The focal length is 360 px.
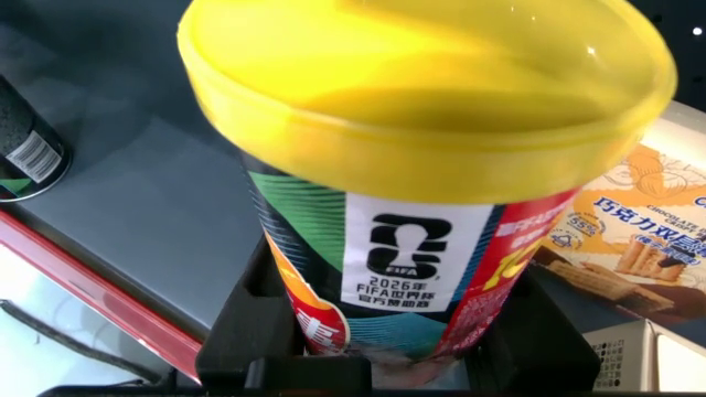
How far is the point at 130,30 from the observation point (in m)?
0.36

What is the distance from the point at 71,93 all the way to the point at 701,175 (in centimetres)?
44.4

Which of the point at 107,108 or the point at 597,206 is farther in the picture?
the point at 107,108

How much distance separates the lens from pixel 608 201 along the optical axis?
0.605ft

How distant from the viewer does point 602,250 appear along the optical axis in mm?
213

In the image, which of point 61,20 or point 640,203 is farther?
point 61,20

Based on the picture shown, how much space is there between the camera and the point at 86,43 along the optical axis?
35.4 cm

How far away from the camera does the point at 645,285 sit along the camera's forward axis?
21.7cm

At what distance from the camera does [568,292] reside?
265mm

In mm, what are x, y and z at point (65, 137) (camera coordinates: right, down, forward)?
(-238, -50, 299)

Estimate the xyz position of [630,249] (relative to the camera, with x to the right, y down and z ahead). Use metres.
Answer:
(0.157, 0.030, 0.201)

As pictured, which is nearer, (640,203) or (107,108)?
(640,203)

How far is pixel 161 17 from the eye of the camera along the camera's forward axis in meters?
0.37

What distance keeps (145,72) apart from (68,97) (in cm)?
6.7

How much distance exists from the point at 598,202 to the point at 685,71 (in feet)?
0.41

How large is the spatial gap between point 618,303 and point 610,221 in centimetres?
9.4

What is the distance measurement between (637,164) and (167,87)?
35.1 centimetres

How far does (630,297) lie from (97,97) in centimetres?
44.7

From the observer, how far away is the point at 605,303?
0.26m

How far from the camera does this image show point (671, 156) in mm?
153

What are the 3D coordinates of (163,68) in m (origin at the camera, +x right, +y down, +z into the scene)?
(-0.177, -0.121, 0.339)
